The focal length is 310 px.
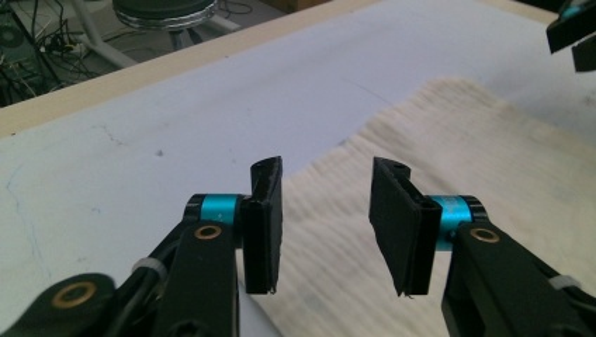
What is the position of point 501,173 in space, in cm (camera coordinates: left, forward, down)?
(-16.5, 24.3, 0.5)

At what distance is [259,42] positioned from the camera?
0.366m

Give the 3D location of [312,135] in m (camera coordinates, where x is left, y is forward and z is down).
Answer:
(-0.014, 0.258, -0.027)

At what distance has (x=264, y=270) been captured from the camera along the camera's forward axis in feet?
0.255

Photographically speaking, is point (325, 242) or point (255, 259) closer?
point (255, 259)

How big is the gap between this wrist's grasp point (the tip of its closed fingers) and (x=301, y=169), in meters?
0.119

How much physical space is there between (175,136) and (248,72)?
0.113 m

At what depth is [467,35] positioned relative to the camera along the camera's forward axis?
0.396 m

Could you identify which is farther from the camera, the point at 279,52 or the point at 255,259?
the point at 279,52

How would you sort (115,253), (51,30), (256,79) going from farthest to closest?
(51,30) > (256,79) > (115,253)

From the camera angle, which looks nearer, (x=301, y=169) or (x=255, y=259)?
(x=255, y=259)

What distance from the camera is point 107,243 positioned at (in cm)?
18.5

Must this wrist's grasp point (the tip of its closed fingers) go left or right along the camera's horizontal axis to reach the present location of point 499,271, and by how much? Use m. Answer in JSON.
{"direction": "right", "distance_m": 0.028}

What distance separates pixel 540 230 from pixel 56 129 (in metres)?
0.377

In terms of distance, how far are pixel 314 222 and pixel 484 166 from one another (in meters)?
0.155

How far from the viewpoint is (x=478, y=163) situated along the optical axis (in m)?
0.250

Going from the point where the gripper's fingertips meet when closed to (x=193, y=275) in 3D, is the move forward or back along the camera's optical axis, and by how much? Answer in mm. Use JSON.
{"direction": "back", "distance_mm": 56}

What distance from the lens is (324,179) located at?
0.742 feet

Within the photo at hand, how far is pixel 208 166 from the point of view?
0.230m

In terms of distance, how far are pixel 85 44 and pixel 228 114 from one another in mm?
1807

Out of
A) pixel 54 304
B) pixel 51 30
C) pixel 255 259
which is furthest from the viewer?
pixel 51 30

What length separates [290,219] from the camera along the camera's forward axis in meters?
0.201

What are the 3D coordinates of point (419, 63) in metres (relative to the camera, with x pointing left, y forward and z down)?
(-0.141, 0.348, -0.119)

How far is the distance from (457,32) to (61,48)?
1.897m

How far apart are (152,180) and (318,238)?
126 millimetres

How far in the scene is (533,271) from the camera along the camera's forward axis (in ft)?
0.191

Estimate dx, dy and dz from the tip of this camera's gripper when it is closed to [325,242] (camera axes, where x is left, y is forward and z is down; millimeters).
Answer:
(-7, 79, 40)
